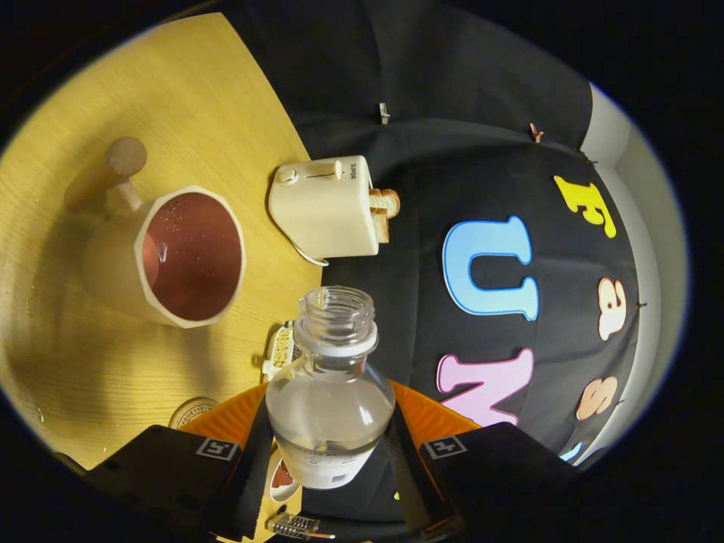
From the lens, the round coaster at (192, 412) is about 173 mm away.
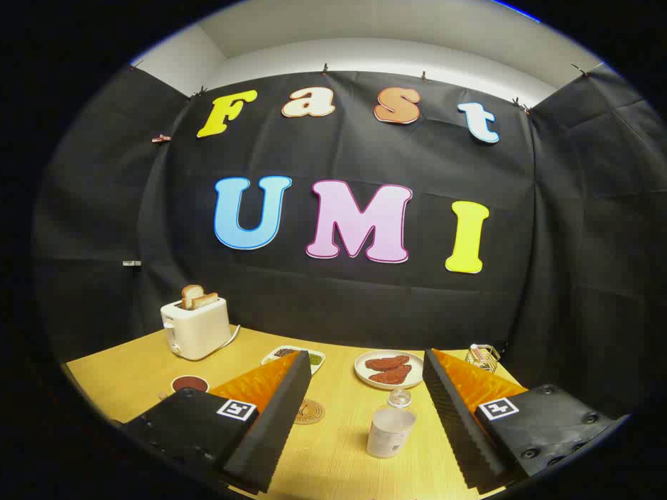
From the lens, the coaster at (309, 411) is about 365 mm away.
